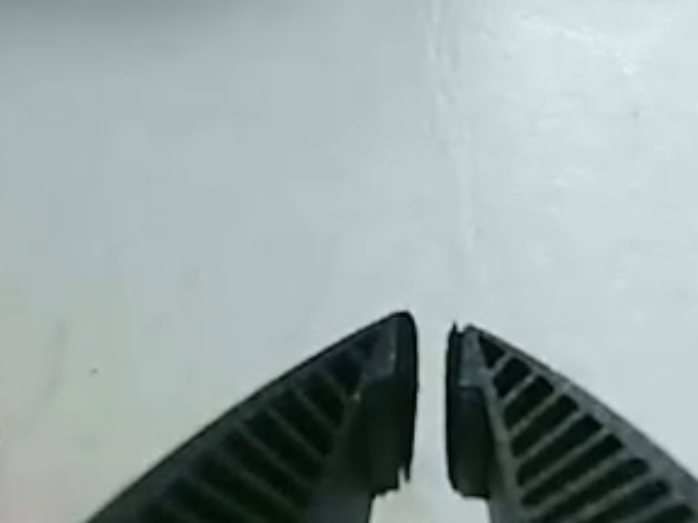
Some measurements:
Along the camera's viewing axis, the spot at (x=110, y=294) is 11.4 inches out.
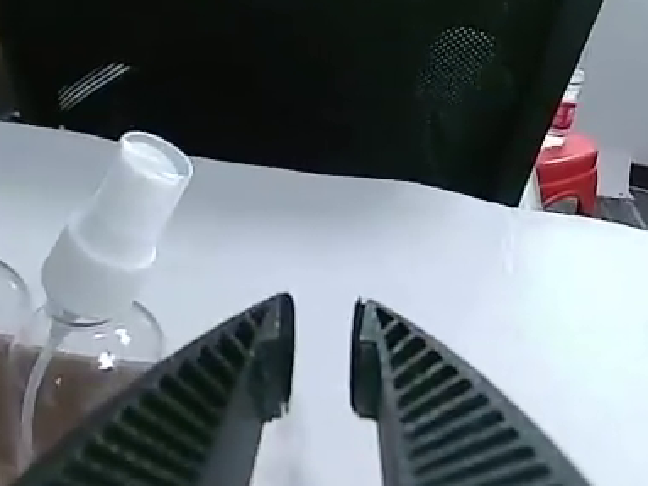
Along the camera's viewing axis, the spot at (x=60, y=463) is 3.6 inches out.
